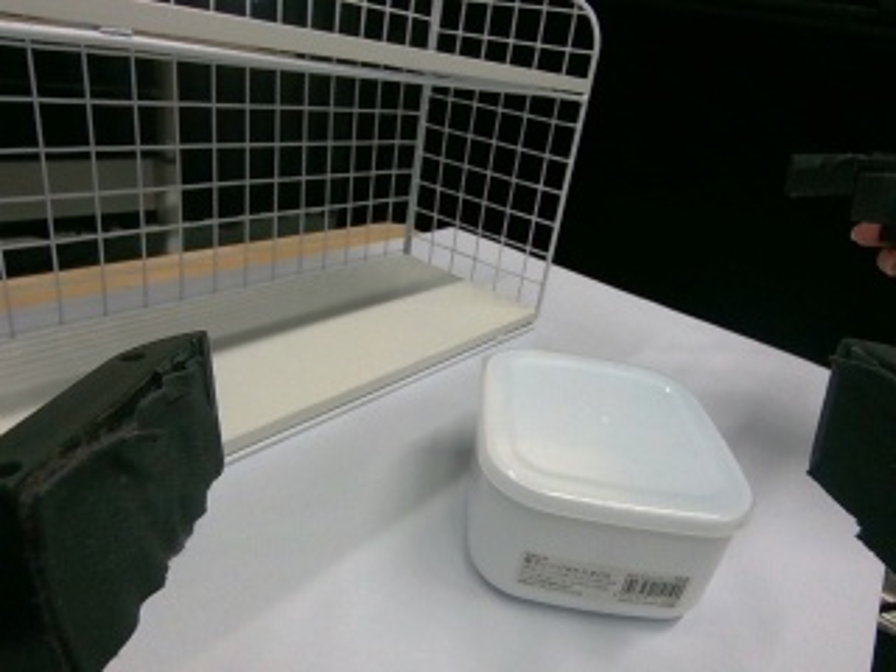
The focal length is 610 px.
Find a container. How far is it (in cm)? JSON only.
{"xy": [600, 457], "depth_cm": 24.6}
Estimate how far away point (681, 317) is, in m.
0.60
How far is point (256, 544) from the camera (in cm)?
25.9
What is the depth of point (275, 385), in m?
0.35
